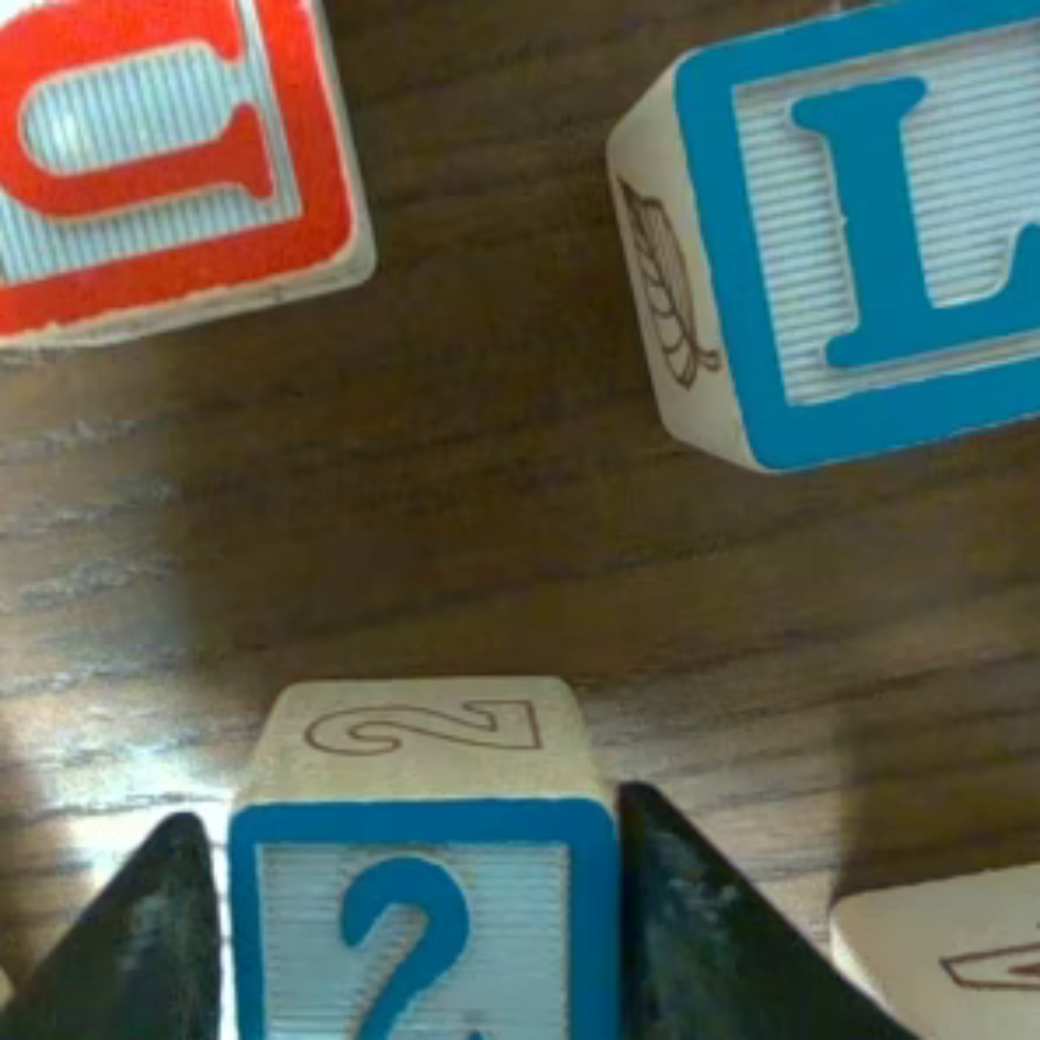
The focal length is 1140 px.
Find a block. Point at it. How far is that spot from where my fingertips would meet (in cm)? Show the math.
Where the fingertips would meet: pixel (378, 902), depth ≈ 9.5 cm
Block: pixel (877, 194), depth ≈ 7.8 cm
Ahead = object depth - fingertip depth = 7.8 - 9.5 = -1.7 cm
Right of the fingertips ≈ 3.4 cm
Down from the fingertips ≈ -5.5 cm
Total distance = sqrt(ahead^2 + right^2 + down^2) = sqrt((-1.7)^2 + 3.4^2 + (-5.5)^2) = 6.7 cm
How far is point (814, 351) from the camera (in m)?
0.080
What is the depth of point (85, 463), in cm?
11.4
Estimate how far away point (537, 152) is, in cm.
10.9
